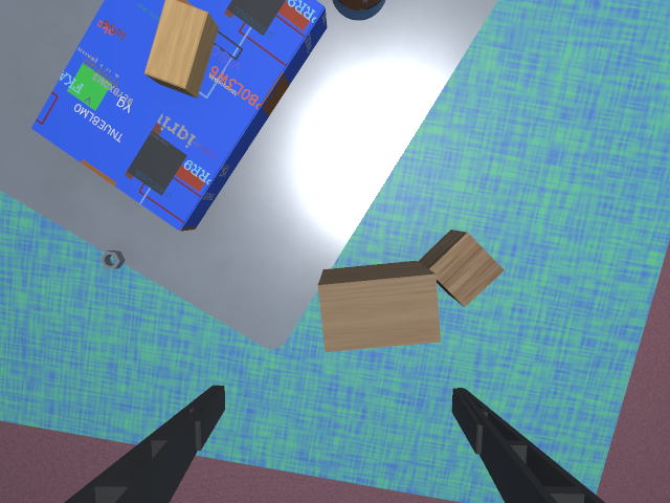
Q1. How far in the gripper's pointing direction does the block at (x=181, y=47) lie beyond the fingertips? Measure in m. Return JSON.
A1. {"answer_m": 0.112}

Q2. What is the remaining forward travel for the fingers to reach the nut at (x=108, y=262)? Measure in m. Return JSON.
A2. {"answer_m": 0.165}

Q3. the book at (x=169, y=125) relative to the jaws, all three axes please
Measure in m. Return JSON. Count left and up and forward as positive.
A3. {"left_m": 0.140, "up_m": 0.160, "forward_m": 0.136}

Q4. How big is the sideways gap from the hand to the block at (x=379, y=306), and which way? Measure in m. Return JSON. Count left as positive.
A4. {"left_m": -0.030}

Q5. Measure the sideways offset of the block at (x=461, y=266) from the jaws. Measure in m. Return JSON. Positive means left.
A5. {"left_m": -0.099}

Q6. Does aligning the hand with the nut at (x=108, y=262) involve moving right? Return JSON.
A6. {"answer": false}

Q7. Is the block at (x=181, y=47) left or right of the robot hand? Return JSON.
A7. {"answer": "left"}

